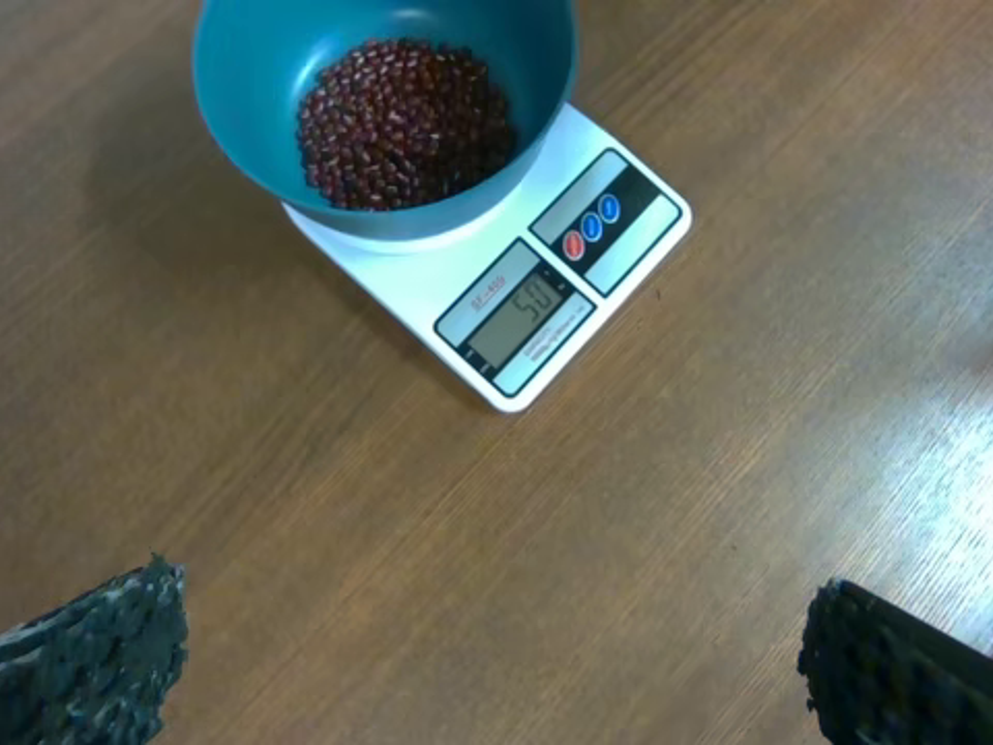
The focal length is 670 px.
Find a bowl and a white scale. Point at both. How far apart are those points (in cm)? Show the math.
Bowl: pixel (267, 42), depth ≈ 33.1 cm
White scale: pixel (501, 288), depth ≈ 34.9 cm
Gap across the image ≈ 16.7 cm
Depth gap = 34.9 − 33.1 = 1.8 cm
Total distance = √(gap across the image² + depth gap²) = √(16.7² + 1.8²) = 16.8 cm
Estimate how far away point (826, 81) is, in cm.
40.3
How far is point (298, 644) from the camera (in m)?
0.326
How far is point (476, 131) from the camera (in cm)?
34.8
